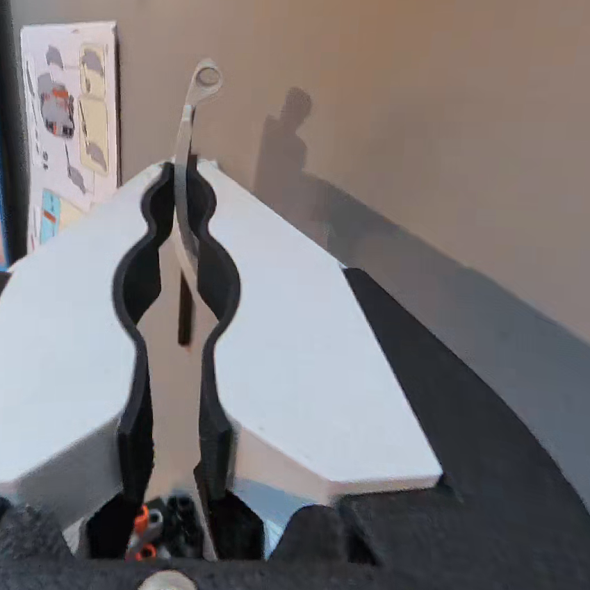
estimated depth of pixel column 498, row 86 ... 0.122 m
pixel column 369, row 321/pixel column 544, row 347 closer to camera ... pixel column 369, row 321
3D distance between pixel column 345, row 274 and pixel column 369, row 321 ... 0.011 m
